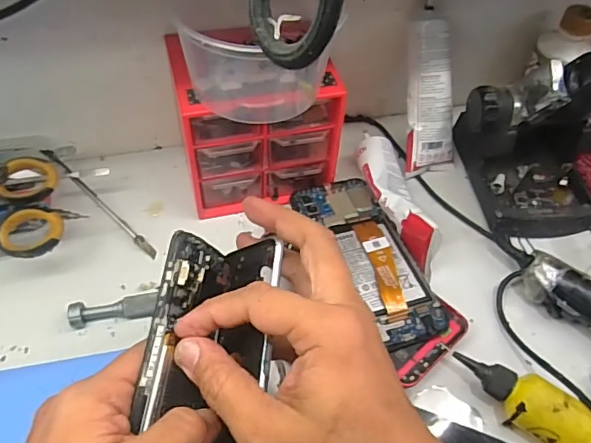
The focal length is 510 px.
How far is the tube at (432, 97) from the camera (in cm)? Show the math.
Edges: (430, 0), (429, 167)
True size ≈ 15.5 cm
Apparent size = √((430 - 429)² + (167 - 0)²) = 167 px
Depth = focal length × true size / apparent size = 510 × 15.5 / 167 = 47.3 cm
